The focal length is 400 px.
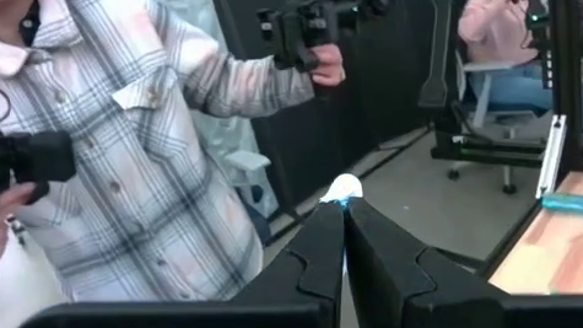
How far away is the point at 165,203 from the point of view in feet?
2.13

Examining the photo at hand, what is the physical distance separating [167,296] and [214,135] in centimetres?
170.2

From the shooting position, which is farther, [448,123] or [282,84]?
[448,123]

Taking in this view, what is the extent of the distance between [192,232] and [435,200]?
6.563 ft

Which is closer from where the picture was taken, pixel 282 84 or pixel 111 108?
pixel 111 108

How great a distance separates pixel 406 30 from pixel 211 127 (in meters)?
2.17

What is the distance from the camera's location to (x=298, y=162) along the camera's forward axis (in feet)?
9.16

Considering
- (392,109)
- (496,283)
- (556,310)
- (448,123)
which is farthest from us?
(392,109)

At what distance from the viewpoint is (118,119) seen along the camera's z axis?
598 millimetres

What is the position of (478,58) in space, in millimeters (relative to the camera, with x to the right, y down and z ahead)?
(991, -561, 2053)

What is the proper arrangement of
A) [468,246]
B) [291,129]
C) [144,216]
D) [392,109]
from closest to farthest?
[144,216], [468,246], [291,129], [392,109]

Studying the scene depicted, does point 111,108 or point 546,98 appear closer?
point 111,108

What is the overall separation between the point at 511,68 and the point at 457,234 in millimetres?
917

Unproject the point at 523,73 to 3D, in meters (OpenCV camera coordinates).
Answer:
(1.222, -0.478, 2.022)

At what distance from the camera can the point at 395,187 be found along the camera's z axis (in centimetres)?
270.1

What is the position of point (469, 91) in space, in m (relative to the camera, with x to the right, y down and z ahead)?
(1.064, -0.433, 2.322)

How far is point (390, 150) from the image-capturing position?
3.35 m

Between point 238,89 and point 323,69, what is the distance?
16.6 centimetres

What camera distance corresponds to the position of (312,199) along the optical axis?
2848mm

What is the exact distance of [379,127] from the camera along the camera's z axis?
11.285ft

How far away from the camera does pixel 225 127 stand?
2.36 meters

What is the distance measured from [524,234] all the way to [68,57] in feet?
2.31

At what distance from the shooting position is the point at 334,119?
10.004 ft
